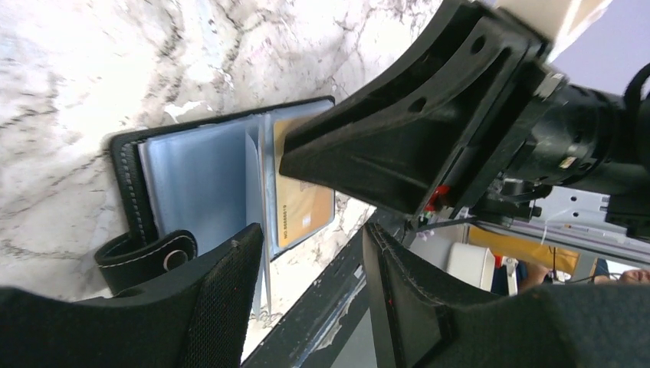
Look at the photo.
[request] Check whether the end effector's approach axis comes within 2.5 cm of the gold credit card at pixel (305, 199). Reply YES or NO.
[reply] NO
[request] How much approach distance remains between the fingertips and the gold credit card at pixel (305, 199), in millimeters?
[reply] Approx. 63 mm.
